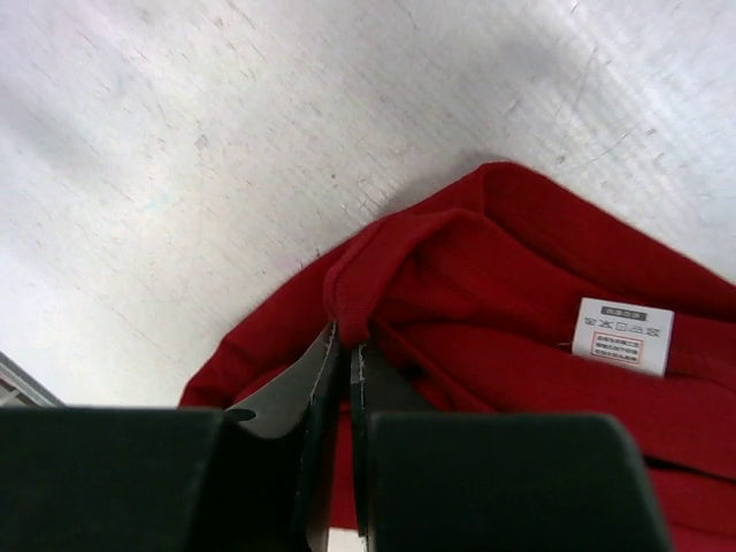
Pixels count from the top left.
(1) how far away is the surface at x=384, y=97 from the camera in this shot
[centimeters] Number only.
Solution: 15.9
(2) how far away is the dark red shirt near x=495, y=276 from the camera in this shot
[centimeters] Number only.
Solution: 15.7
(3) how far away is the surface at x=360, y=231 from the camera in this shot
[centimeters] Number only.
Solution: 17.8
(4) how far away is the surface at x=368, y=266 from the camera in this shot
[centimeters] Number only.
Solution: 15.5
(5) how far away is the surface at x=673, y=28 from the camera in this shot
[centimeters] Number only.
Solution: 13.1
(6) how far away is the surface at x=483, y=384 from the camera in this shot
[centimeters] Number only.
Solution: 14.9
